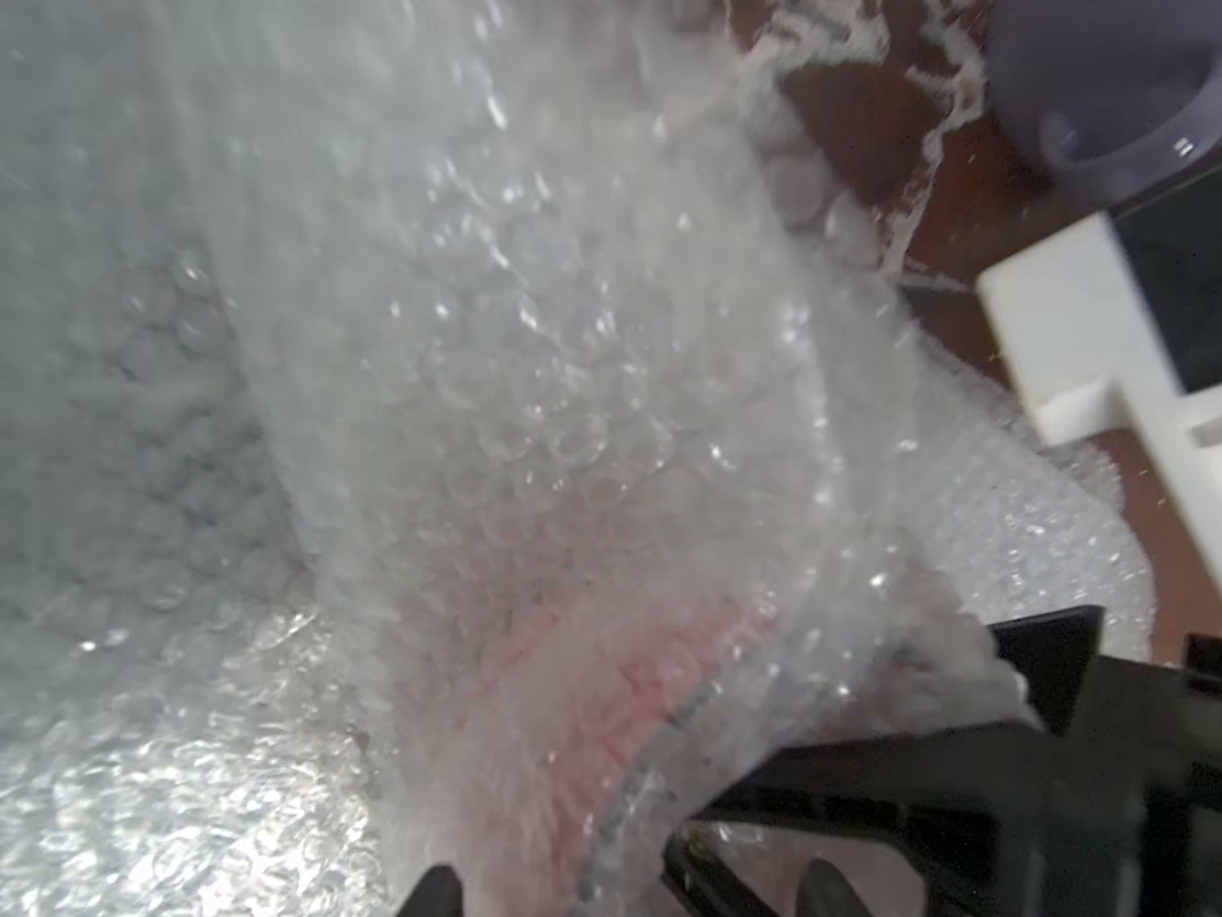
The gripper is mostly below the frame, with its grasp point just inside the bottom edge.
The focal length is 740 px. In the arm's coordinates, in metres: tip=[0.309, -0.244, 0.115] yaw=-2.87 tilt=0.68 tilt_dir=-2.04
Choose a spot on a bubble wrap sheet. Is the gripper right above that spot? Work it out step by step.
Bubble wrap sheet: pixel (19, 769)
Where the gripper would land: (446, 710)
Offset right in the image ≈ -0.080 m
Offset up in the image ≈ 0.001 m
Image right, in the arm's axes = (cos(yaw), sin(yaw)) = (cos(-2.87), sin(-2.87)) = (-0.963, -0.268)
Image up, in the arm's axes = (-sin(yaw), cos(yaw)) = (0.268, -0.963)
Move = offset right × image right + offset up × image up = -0.080 × (-0.963, -0.268) + 0.001 × (0.268, -0.963) = (0.077, 0.020) m
New position = tip + move = (0.309, -0.244) + (0.077, 0.020) = (0.386, -0.224) m
Distance to move = √(0.077² + 0.020²) = 0.080 m
Lined up (within 0.02 m)? 0.080 ≥ 0.02, so no
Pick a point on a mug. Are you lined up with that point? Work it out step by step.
Mug: pixel (1212, 9)
Where the gripper would land: (446, 710)
Offset right in the image ≈ 0.192 m
Offset up in the image ≈ 0.170 m
Image right, in the arm's axes = (cos(yaw), sin(yaw)) = (cos(-2.87), sin(-2.87)) = (-0.963, -0.268)
Image up, in the arm's axes = (-sin(yaw), cos(yaw)) = (0.268, -0.963)
Move = offset right × image right + offset up × image up = 0.192 × (-0.963, -0.268) + 0.170 × (0.268, -0.963) = (-0.139, -0.215) m
New position = tip + move = (0.309, -0.244) + (-0.139, -0.215) = (0.170, -0.459) m
Distance to move = √((-0.139)² + (-0.215)²) = 0.256 m
Lined up (within 0.02 m)? 0.256 ≥ 0.02, so no
